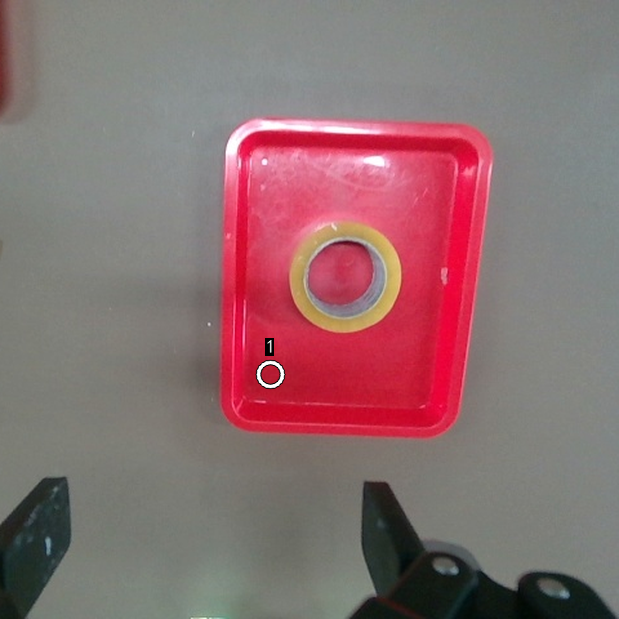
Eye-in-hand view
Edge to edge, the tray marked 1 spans 10 inches.
